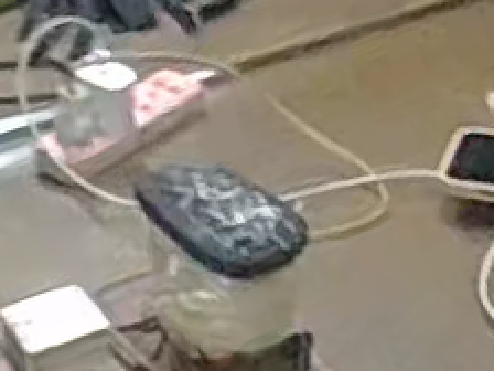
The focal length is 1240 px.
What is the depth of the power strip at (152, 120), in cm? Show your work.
Opposite edges: (37, 170), (203, 73)
True size ≈ 14.9 cm
Size in the image = √((203 - 37)² + (170 - 73)²) = 192 px
Distance = focal length × true size / size in the image = 1240 × 14.9 / 192 = 96.2 cm
